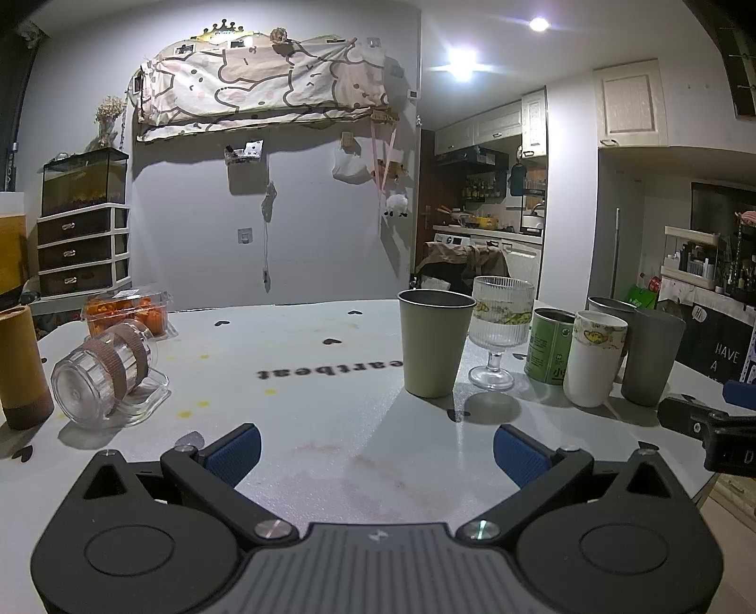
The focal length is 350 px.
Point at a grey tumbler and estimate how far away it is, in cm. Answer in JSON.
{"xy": [657, 331], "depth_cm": 32.5}
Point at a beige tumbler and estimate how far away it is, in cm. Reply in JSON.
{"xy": [434, 316], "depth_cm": 33.9}
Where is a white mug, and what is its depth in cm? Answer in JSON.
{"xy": [599, 333], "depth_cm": 32.0}
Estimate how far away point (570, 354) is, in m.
0.363
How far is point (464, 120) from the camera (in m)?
2.748
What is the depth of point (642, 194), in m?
1.635
